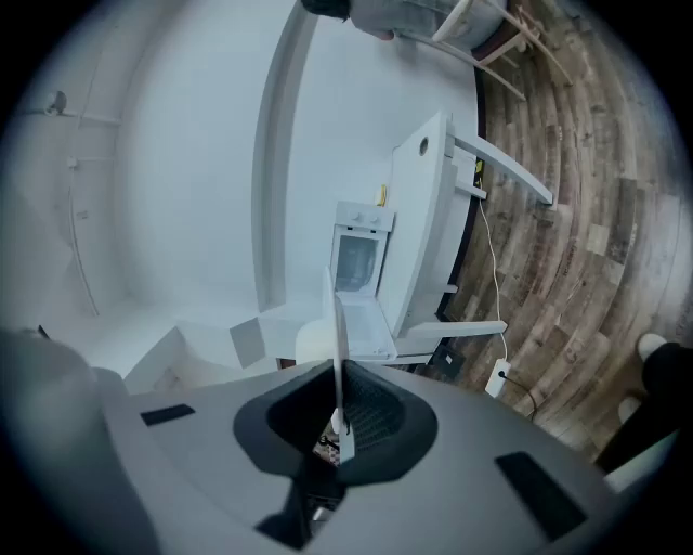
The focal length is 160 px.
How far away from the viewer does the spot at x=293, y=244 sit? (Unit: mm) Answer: Its depth is about 1024 millimetres.
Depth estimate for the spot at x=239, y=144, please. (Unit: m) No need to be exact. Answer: Estimated at 0.64 metres.
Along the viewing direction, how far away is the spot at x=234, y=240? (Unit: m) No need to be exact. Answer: Depth: 0.83 metres.
